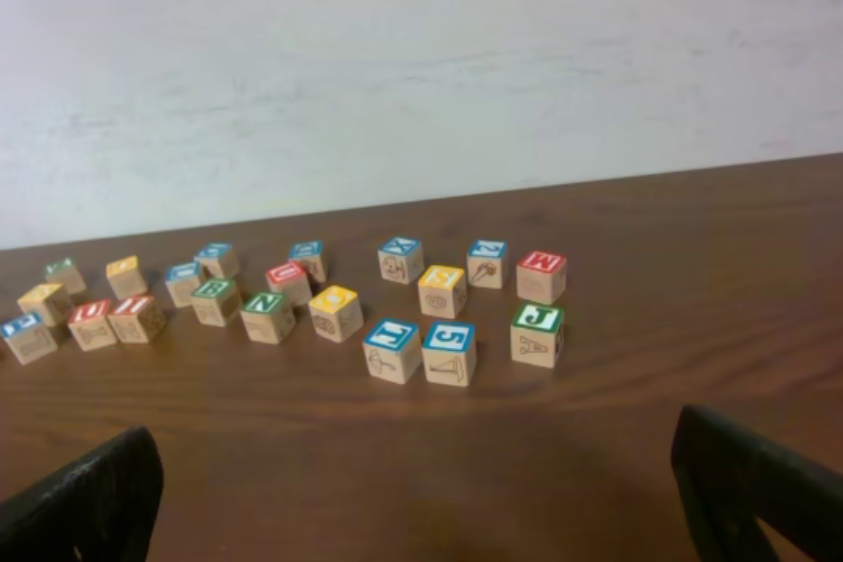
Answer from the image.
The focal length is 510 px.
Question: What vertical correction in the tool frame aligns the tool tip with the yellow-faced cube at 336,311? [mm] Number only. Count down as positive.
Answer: 111

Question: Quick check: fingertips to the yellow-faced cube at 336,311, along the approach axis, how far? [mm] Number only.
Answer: 268

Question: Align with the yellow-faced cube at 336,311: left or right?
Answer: left

